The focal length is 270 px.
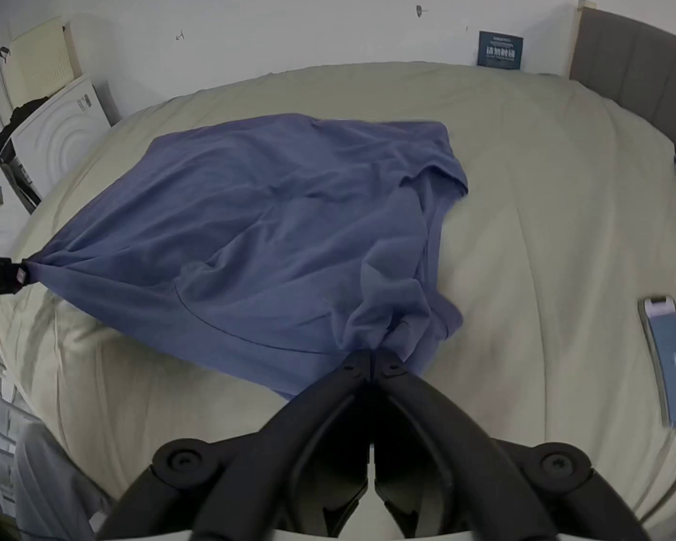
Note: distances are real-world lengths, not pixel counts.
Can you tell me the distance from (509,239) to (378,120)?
0.984ft

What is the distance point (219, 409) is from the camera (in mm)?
190

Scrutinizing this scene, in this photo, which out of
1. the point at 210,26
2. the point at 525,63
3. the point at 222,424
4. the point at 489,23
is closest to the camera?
the point at 222,424

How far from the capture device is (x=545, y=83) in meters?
0.473

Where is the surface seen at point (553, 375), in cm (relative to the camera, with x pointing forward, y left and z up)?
(15.4, -16.1, -8.8)

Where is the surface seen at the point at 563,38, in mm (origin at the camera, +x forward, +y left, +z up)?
(482, -807, 843)

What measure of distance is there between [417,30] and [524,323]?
999 millimetres

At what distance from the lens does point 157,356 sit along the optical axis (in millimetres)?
221

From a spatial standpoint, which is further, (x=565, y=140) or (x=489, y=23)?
(x=489, y=23)

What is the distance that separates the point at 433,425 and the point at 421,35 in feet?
3.534

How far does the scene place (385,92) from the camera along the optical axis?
485 mm

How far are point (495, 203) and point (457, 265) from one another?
0.330 ft

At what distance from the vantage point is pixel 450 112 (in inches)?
15.48

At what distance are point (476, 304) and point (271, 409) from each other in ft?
0.597

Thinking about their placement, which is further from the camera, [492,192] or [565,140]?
[565,140]

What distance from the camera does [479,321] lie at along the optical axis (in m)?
0.195

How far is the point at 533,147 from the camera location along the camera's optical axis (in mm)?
304

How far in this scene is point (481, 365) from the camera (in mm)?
177

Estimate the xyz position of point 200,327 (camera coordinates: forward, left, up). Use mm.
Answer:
(200, 111, -47)

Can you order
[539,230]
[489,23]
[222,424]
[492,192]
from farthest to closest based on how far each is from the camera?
[489,23], [492,192], [539,230], [222,424]

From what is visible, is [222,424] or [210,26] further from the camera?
[210,26]

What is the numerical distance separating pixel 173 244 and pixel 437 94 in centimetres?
54.2

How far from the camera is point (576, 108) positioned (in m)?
0.364
